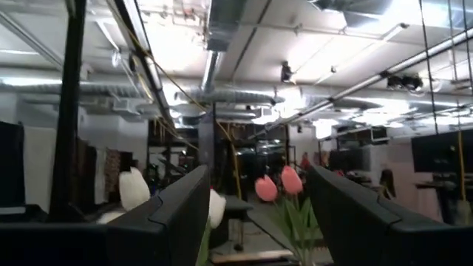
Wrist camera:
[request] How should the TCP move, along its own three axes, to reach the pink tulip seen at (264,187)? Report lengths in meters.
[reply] 0.038 metres to the right / 0.198 metres down / 0.294 metres forward.
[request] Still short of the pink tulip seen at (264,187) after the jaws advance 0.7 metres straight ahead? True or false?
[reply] False.
